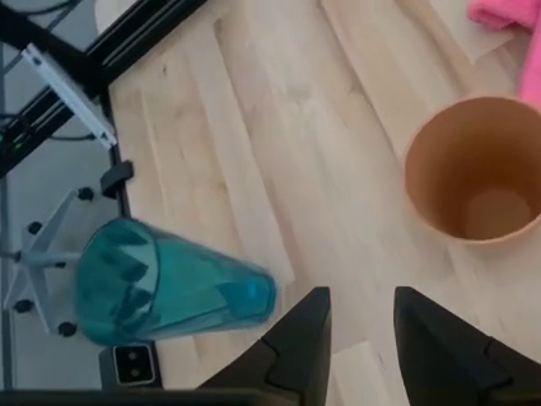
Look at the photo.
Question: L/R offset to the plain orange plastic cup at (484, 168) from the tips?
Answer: Right by 10.3 centimetres.

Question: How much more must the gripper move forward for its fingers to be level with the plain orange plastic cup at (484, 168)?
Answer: 20.4 centimetres.

